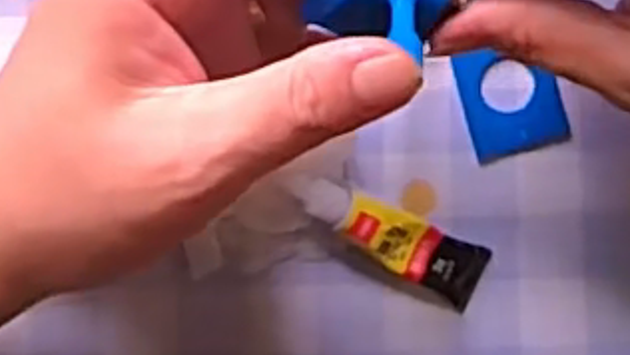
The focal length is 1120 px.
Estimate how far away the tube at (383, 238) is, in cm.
33.9
